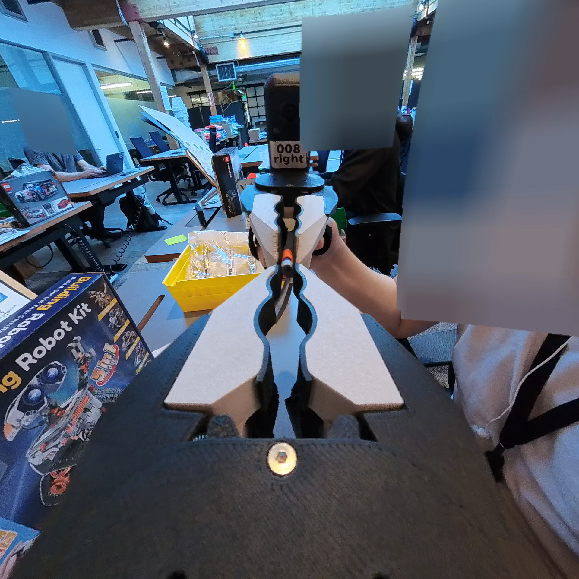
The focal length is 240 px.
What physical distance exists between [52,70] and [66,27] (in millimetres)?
1080

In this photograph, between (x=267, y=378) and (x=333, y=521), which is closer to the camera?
(x=333, y=521)

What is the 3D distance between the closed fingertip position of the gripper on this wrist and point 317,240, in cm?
4.5

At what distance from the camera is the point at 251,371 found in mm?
73

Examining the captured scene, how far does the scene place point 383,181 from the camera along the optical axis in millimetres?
1050

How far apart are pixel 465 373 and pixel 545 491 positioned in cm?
12.5

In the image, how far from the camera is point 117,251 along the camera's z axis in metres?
2.750

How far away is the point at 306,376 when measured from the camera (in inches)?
2.83

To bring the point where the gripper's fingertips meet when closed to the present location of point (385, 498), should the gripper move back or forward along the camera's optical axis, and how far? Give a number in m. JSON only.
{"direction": "back", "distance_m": 0.108}

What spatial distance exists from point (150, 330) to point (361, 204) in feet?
3.254

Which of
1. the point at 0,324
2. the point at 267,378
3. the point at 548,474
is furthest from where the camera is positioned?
the point at 0,324

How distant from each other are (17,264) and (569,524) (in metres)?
3.016

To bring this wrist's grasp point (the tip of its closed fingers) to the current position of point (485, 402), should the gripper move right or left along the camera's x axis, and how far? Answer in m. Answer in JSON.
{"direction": "right", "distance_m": 0.244}

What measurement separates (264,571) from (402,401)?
0.045 m

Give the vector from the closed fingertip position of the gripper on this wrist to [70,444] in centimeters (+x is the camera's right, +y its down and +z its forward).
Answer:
(-27.9, 21.3, 15.8)

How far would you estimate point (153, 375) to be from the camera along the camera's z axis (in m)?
0.072

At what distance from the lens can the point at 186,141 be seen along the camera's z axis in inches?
46.52

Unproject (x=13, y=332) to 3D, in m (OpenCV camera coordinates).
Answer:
(-0.309, 0.048, 0.272)

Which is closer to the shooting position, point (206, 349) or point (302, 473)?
point (302, 473)

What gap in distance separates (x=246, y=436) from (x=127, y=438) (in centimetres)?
36.5

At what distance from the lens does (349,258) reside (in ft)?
1.163

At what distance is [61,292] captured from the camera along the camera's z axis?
33.1 cm

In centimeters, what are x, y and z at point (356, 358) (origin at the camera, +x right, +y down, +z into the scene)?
(2.1, 2.2, 7.7)

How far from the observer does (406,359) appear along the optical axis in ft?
0.250

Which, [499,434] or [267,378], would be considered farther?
[499,434]

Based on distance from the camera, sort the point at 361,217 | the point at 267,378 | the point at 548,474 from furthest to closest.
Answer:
the point at 361,217 > the point at 548,474 > the point at 267,378

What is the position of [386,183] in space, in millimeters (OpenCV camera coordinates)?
(420, -460, 1057)
